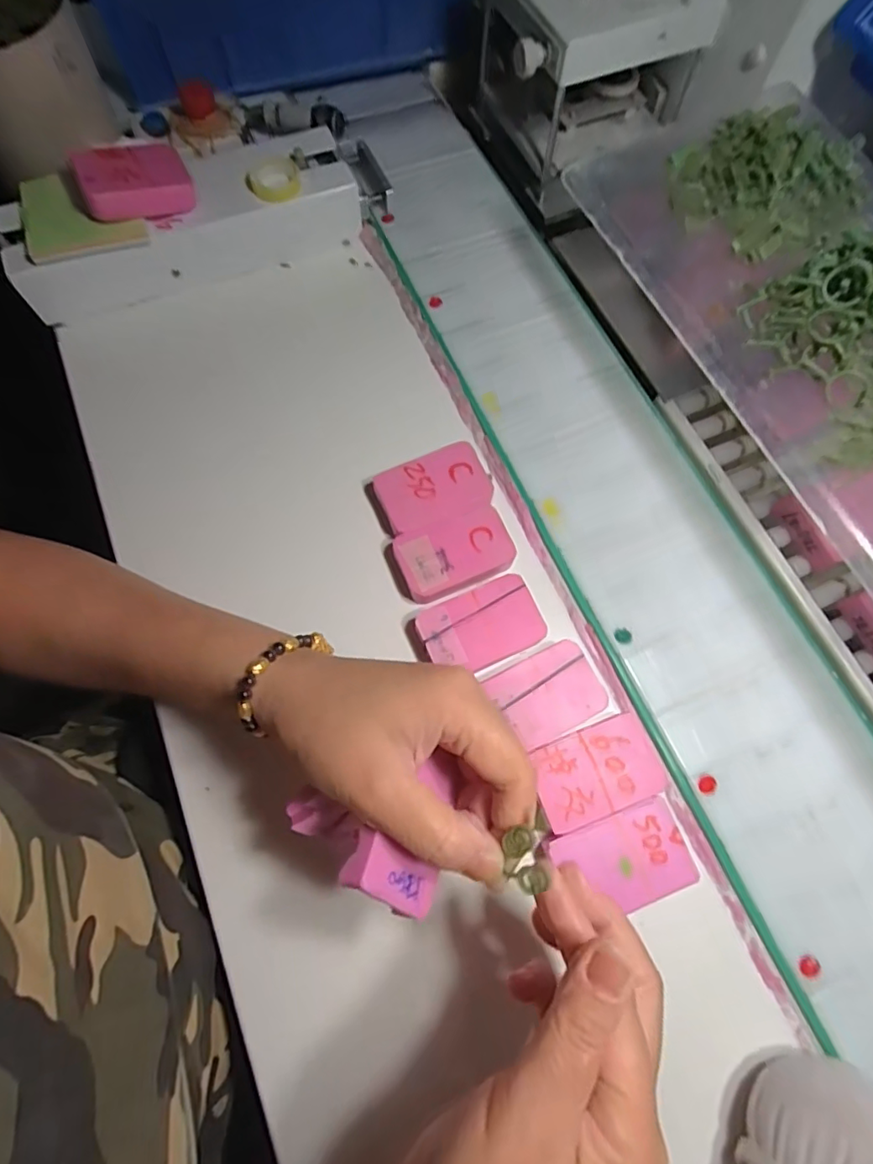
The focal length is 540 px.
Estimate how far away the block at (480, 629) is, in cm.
32.6
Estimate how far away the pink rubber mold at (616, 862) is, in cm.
28.6
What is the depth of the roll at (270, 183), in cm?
40.7
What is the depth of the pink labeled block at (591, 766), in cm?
30.0
